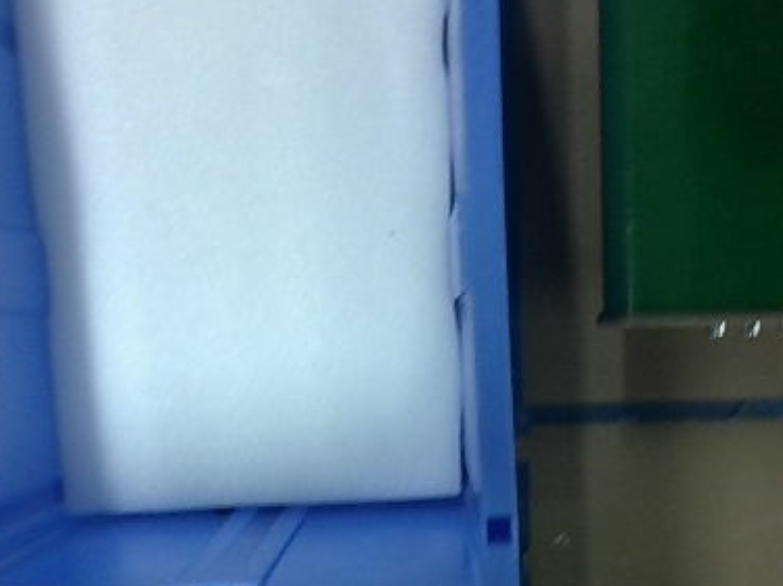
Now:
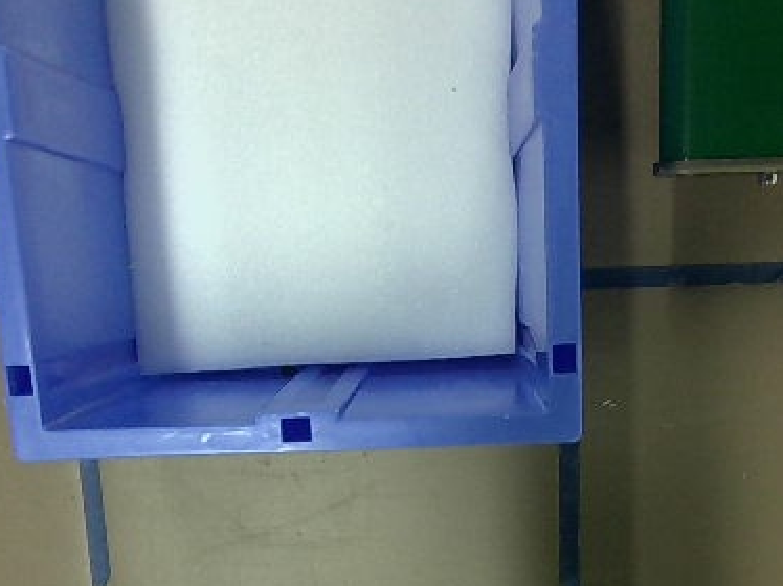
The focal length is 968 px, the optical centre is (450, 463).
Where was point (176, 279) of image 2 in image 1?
[105, 420]
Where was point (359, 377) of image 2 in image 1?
[295, 522]
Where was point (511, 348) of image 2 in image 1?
[456, 491]
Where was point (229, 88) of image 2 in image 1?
[159, 228]
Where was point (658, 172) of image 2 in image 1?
[602, 324]
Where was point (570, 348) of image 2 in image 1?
[504, 520]
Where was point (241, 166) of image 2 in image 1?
[173, 306]
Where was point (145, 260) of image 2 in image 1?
[72, 401]
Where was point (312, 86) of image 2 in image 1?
[246, 226]
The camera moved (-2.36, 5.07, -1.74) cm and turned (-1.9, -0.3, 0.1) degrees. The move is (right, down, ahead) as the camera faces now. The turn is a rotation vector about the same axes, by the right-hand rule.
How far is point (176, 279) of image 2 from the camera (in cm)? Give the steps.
Match in image 1: (105, 420)
Lens distortion: small
Without the rotation = (105, 420) rotated by (1.9, 0.3, -0.1) degrees = (110, 388)
Disparity in y = 388 - 279 = 109 px
Pixels from centre = 388 - 463 = -75 px
Depth = (focal length × move down - pixels from centre × move ahead) / disparity = (968 × 5.07 - (-75) × (-1.74)) / 109 = (4907.76 - 130.5) / 109 = 4777.26 / 109 = 43.8 cm
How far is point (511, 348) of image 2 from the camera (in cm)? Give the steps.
Match in image 1: (456, 491)
Lens distortion: small
Without the rotation = (456, 491) rotated by (1.9, 0.3, -0.1) degrees = (461, 459)
Disparity in y = 459 - 348 = 111 px
Pixels from centre = 459 - 463 = -4 px
Depth = (focal length × move down - pixels from centre × move ahead) / disparity = (968 × 5.07 - (-4) × (-1.74)) / 111 = (4907.76 - 6.96) / 111 = 4900.8 / 111 = 44.2 cm
